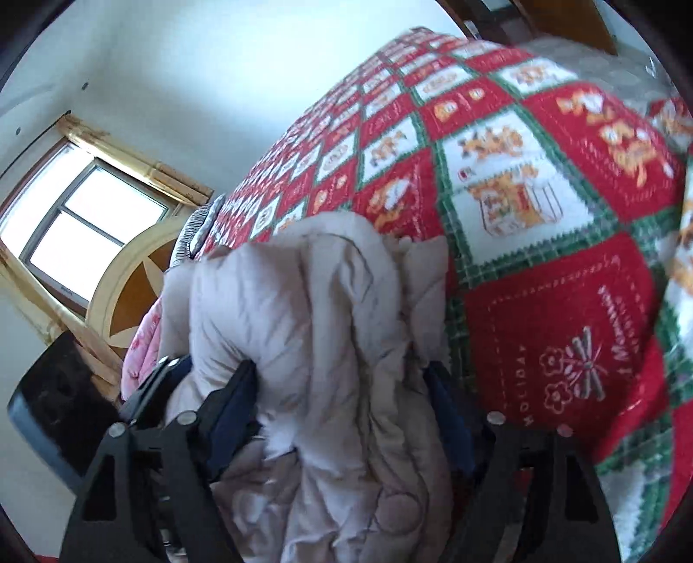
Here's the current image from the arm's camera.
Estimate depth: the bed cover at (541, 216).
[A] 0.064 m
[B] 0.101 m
[B] 0.101 m

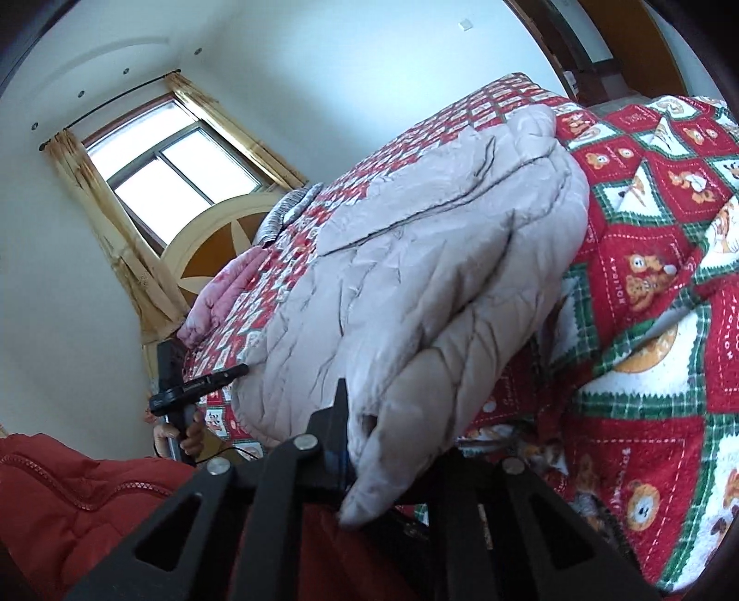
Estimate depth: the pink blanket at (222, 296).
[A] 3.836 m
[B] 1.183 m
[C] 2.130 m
[B] 1.183 m

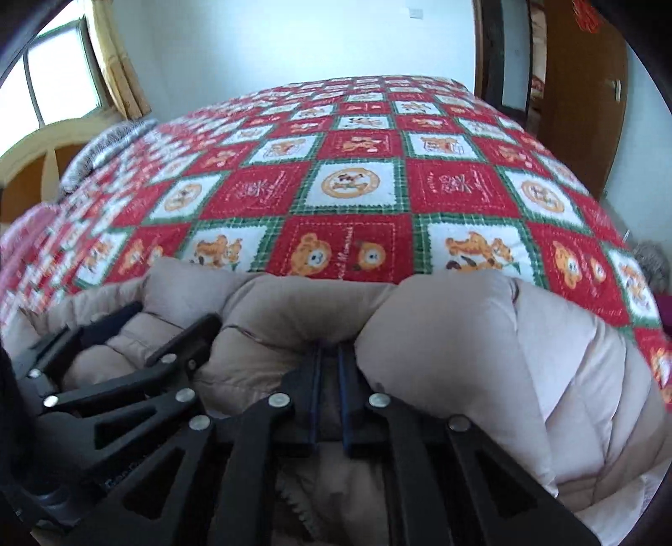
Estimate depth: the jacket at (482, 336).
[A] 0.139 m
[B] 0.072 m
[B] 0.072 m

